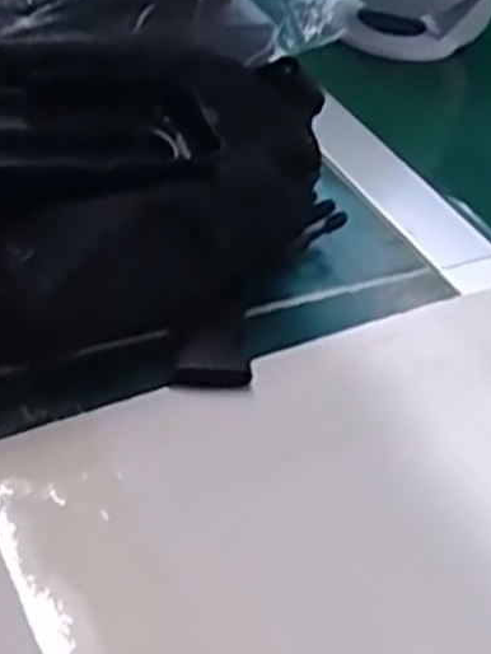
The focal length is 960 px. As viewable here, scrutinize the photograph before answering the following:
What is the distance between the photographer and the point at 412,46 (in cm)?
60.8

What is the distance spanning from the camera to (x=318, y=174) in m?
0.451

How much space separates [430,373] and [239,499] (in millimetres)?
102

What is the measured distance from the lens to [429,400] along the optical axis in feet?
1.231

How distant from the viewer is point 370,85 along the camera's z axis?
60.4 cm

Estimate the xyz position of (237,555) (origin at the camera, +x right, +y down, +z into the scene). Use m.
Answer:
(-0.003, 0.075, 0.315)

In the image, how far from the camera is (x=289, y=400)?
36.4 centimetres

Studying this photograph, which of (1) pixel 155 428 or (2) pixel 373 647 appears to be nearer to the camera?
(2) pixel 373 647

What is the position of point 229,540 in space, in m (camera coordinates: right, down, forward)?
(-0.005, 0.071, 0.318)

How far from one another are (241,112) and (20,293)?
5.29 inches

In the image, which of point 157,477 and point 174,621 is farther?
point 157,477

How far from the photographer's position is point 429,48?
0.612 m

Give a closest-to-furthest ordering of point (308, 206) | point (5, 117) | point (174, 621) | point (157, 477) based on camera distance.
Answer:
point (174, 621) → point (157, 477) → point (5, 117) → point (308, 206)

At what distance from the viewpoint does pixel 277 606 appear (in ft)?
1.001

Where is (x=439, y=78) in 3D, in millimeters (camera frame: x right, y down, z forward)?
(126, -161, 627)

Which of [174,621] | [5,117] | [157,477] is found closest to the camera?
[174,621]

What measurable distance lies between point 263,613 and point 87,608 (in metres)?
0.056

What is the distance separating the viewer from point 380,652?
0.299 meters

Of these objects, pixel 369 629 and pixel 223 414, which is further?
pixel 223 414

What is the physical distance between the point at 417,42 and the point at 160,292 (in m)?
0.323

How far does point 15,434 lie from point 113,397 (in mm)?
38

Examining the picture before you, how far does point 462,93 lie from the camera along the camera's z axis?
0.639m

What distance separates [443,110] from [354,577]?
40.1 centimetres
